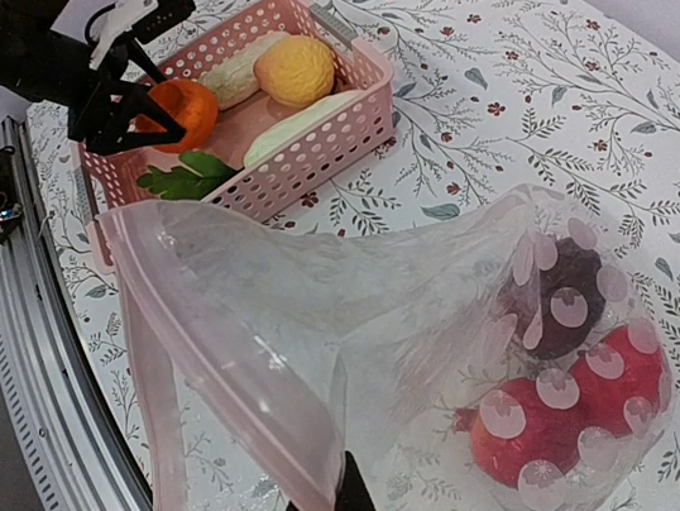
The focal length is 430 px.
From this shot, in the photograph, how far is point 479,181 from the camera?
1.175 feet

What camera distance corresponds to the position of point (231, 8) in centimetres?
54.7

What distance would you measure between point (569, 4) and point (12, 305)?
79.4 cm

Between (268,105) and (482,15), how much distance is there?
0.271 m

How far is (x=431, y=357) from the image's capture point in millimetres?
314

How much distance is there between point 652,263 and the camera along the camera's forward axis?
0.967ft

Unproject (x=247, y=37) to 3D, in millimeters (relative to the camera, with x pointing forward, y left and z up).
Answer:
(431, 102, 243)

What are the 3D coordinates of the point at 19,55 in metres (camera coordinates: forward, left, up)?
(0.221, 0.224, 0.140)

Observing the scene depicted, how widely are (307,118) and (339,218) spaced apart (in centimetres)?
9.1

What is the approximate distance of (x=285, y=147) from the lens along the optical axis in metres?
0.318

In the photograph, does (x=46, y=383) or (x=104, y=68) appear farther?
(x=46, y=383)

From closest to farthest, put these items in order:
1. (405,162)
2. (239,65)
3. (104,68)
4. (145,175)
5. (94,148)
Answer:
1. (104,68)
2. (94,148)
3. (145,175)
4. (405,162)
5. (239,65)

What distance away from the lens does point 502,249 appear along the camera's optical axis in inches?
13.11

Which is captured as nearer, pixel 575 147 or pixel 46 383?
pixel 575 147

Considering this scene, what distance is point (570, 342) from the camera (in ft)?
0.949

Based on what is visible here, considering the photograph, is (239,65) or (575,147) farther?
(239,65)

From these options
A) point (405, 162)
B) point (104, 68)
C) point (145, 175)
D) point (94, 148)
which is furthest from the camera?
point (405, 162)

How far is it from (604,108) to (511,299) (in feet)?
0.732

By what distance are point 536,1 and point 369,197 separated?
13.28 inches

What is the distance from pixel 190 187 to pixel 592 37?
1.507 ft

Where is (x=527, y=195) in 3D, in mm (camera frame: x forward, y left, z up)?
(341, -160, 50)

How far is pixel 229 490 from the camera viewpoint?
31.2cm

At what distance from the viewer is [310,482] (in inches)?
3.03
